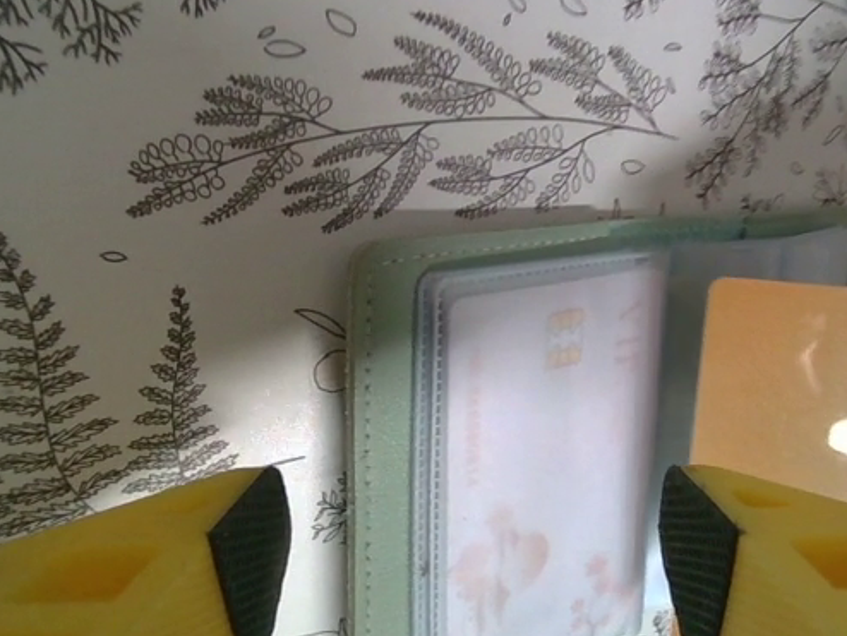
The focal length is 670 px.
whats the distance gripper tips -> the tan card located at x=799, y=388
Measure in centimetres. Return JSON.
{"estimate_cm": 7.2}
